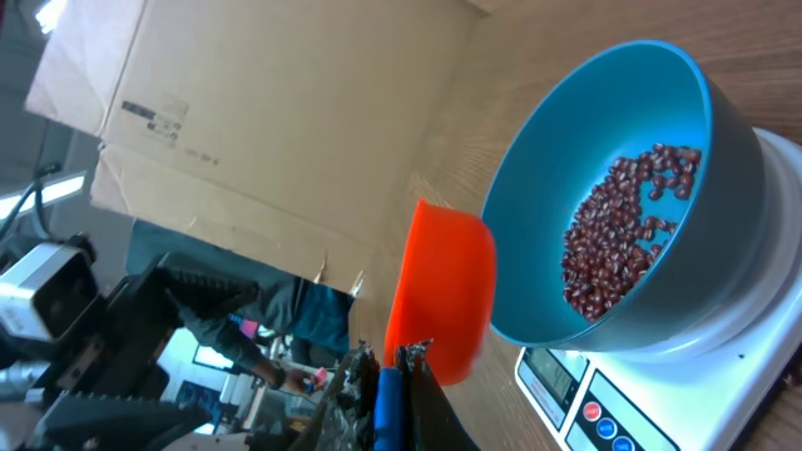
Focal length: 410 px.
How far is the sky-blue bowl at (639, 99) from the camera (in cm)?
23.8
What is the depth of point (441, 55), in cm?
91.9
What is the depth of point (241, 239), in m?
1.036
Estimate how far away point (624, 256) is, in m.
0.237
